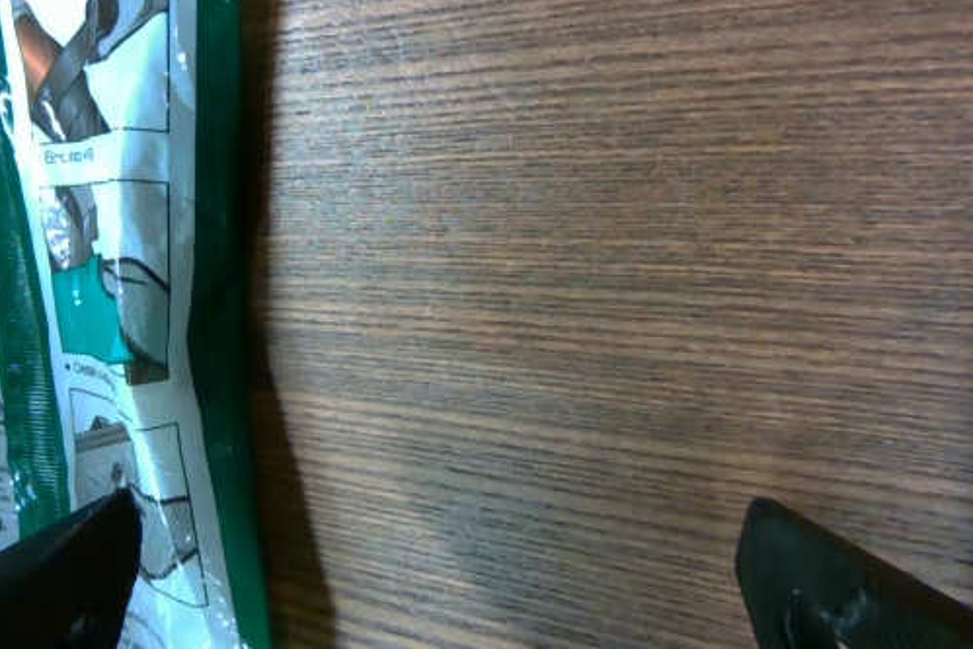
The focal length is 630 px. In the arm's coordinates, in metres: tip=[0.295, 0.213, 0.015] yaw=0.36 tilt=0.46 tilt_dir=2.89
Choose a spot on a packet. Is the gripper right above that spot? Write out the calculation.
Packet: pixel (30, 71)
Going straight down, the gripper lands at: (492, 458)
Error right in the picture: about -0.100 m
Error up in the picture: about 0.075 m
Picture right, in the arm's axes = (cos(yaw), sin(yaw)) = (cos(0.36), sin(0.36)) = (0.936, 0.352)
Picture up, in the arm's axes = (-sin(yaw), cos(yaw)) = (-0.352, 0.936)
Move = error right * picture right + error up * picture up = -0.100 * (0.936, 0.352) + 0.075 * (-0.352, 0.936) = (-0.120, 0.035) m
Target = tip + move = (0.295, 0.213) + (-0.120, 0.035) = (0.175, 0.248) m
Length of the move = sqrt((-0.120)^2 + 0.035^2) = 0.125 m
Lined up (within 0.02 m)? 0.125 >= 0.02, so no
